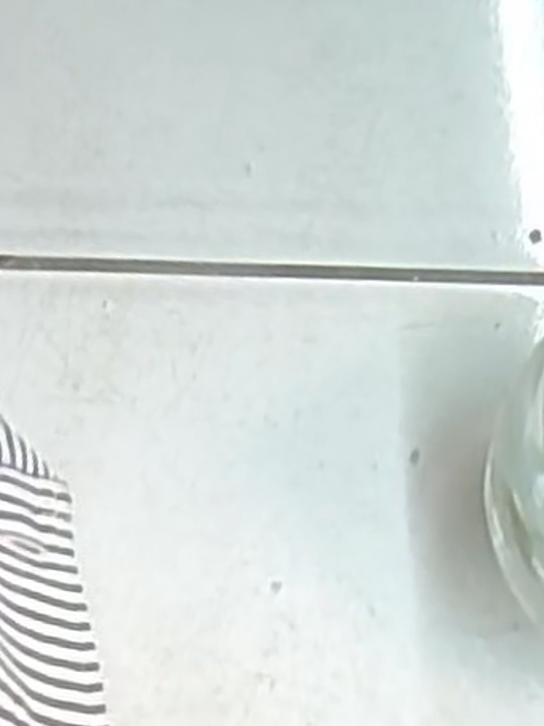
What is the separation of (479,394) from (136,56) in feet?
0.41

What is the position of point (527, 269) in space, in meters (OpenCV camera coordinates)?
(0.057, -0.021, 0.255)

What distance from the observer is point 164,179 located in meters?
0.26

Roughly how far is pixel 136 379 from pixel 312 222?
0.06m

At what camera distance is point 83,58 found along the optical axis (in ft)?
0.92

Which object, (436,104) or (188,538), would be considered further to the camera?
(436,104)

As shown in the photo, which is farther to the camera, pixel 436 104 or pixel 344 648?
pixel 436 104

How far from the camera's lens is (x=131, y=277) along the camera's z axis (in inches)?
9.84

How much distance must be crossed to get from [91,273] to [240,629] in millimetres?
90

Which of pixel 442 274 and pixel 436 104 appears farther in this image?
pixel 436 104

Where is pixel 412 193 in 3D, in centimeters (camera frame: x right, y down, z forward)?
(3.3, -4.1, 26.8)

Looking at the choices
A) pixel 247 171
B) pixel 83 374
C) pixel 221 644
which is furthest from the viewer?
pixel 247 171

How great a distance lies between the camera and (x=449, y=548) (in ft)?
0.73

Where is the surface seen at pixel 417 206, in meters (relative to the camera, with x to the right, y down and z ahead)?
(0.034, -0.037, 0.265)

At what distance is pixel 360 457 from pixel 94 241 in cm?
8.0

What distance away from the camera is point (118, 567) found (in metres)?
0.21

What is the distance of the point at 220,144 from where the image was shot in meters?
0.27

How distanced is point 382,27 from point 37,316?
4.79 inches

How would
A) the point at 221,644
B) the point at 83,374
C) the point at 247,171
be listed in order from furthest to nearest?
the point at 247,171
the point at 83,374
the point at 221,644

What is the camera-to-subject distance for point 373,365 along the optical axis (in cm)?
24.0

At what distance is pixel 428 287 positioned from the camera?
25.3 cm

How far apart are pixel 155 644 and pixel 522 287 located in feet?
0.38

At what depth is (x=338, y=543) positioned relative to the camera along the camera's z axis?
0.22 m
